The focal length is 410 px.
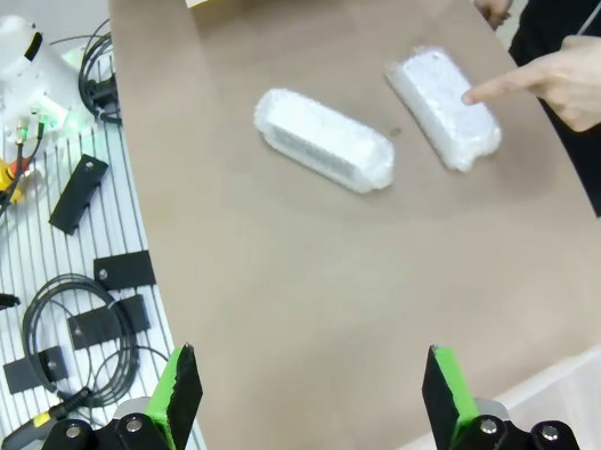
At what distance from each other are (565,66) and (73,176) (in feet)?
2.532

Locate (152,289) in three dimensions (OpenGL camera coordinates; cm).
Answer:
(-24.1, -10.5, -63.6)

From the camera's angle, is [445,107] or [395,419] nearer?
[395,419]

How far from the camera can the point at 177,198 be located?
0.527 meters

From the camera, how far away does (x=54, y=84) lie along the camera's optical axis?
664 mm

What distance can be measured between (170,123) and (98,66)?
0.363 meters

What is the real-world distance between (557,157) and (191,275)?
529 millimetres

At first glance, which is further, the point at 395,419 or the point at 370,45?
the point at 370,45

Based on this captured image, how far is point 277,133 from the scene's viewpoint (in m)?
0.480

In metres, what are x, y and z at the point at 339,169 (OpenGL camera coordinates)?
(0.045, 0.065, -0.477)

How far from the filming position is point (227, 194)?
0.524m

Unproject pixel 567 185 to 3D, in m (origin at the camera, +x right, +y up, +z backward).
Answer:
(0.376, 0.059, -0.496)

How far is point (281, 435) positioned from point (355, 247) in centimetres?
24.3

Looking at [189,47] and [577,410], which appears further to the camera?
[189,47]

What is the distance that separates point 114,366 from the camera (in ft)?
1.995

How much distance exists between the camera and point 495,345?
0.451m

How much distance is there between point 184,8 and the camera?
620 millimetres

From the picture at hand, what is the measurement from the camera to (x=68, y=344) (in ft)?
2.053

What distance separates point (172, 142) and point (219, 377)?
1.051ft

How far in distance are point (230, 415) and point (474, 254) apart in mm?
356

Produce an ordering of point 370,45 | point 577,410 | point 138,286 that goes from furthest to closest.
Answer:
1. point 138,286
2. point 370,45
3. point 577,410

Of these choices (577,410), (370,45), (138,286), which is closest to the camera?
(577,410)

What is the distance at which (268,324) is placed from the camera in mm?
477
